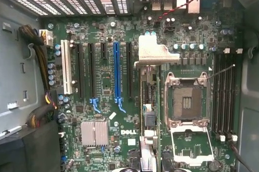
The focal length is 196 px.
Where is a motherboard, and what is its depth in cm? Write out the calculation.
Position in the image: (103, 142)
Edge pixels: (58, 100), (240, 85)
Apparent span = √((240 − 58)² + (100 − 85)²) = 183 px
Real span ≈ 30.6 cm
Distance from the camera = focal length × real span / apparent span = 196 × 30.6 / 183 = 32.8 cm
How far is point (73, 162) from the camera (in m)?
0.343
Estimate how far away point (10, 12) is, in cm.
24.0
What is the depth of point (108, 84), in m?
0.326
